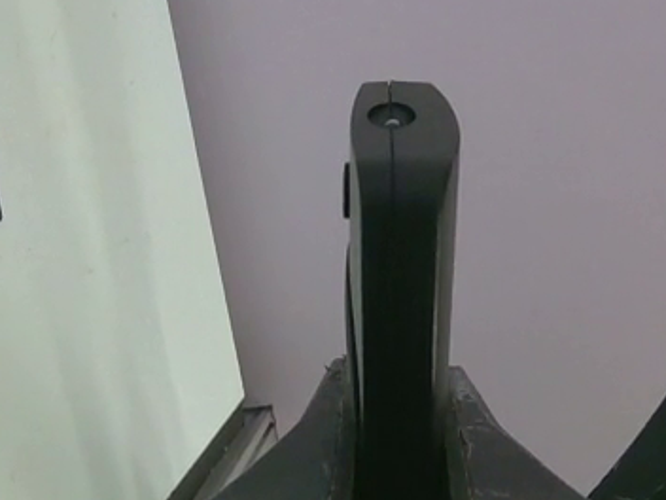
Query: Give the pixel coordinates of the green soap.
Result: I can't see the green soap here.
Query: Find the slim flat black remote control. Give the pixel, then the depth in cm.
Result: 403,205, 8.0 cm
